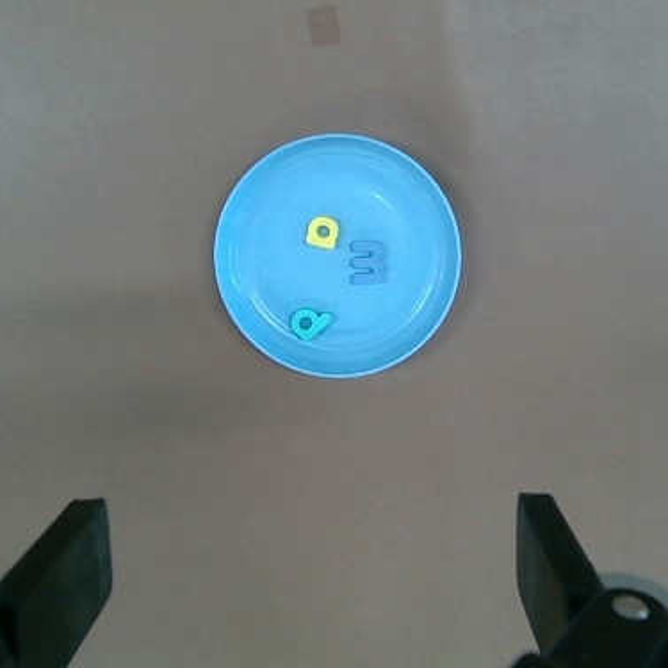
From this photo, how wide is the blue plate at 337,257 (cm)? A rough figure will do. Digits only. 20
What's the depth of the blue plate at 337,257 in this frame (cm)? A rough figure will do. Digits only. 57
